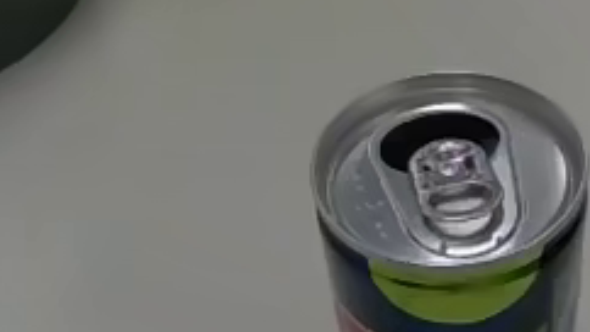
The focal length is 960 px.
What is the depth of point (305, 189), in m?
0.33
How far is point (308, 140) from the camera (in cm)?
34.6
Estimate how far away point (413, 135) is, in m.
0.19
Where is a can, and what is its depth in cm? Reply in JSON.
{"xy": [454, 245], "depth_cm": 17.2}
